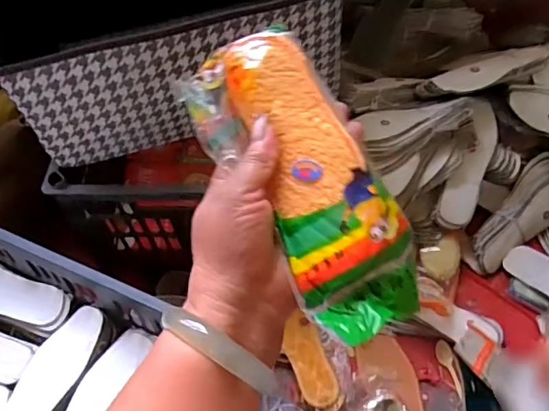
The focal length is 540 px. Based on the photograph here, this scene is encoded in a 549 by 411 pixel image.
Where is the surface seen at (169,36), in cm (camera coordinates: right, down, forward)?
(-11.9, -19.3, 61.1)

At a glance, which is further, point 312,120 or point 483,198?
point 483,198

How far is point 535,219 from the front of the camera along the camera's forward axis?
0.925 m

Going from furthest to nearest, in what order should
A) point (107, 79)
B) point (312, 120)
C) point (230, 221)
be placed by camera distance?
point (107, 79), point (312, 120), point (230, 221)

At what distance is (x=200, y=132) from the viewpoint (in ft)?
1.089

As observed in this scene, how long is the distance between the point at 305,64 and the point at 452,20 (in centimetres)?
81.2

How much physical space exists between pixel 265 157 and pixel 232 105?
4.6 cm

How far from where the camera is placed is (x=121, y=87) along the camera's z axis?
0.640 m

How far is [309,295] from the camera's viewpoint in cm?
30.2

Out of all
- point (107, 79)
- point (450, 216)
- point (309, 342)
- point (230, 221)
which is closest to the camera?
point (230, 221)

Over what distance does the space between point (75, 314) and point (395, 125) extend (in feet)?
1.758

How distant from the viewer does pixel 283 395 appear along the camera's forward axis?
2.655 ft

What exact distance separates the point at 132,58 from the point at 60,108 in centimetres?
11.0

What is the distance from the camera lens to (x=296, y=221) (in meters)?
0.312

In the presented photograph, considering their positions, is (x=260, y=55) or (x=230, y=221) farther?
(x=260, y=55)

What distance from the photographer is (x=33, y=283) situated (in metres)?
0.716

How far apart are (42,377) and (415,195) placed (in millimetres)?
599

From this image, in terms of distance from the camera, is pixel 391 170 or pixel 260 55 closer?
pixel 260 55

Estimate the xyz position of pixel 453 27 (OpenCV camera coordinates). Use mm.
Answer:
(343, -341, 1024)

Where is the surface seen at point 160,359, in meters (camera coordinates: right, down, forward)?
(-0.058, 0.079, 0.276)

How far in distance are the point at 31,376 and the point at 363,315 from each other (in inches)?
20.10

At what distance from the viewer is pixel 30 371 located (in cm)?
65.1

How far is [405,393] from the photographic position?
2.619 ft
